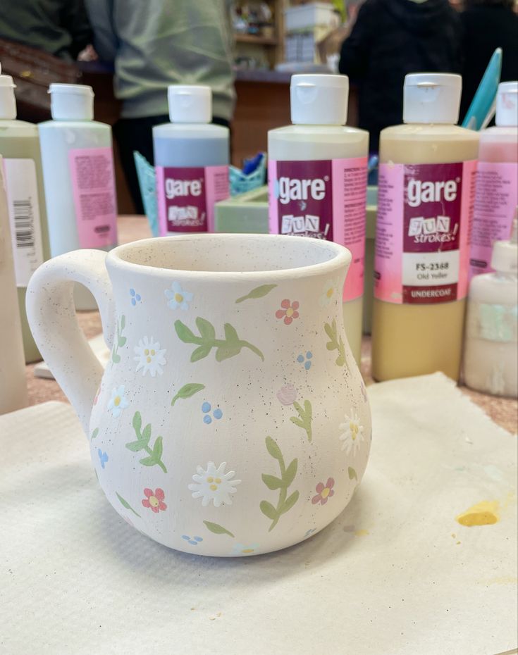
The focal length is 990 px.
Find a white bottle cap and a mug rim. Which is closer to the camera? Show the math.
White bottle cap: at (319, 99), depth ~ 53.2 cm
Mug rim: at (229, 275), depth ~ 37.8 cm
Comparison: 37.8 < 53.2
Answer: mug rim
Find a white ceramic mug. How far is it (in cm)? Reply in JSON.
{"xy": [213, 384], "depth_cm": 39.1}
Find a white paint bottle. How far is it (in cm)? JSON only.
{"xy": [423, 232], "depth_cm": 55.3}
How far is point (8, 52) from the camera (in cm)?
79.6
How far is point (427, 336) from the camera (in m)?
0.580
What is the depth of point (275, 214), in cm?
54.9
